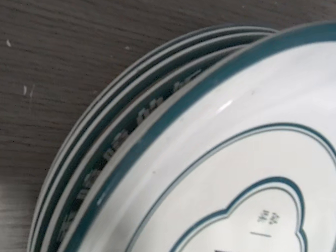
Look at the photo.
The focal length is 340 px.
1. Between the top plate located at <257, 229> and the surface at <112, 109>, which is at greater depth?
The top plate located at <257, 229>.
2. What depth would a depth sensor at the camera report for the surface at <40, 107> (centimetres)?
~12.9 cm.
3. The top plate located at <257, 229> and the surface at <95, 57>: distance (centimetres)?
~9.2 cm.
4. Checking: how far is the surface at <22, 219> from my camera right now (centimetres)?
~13.7 cm.
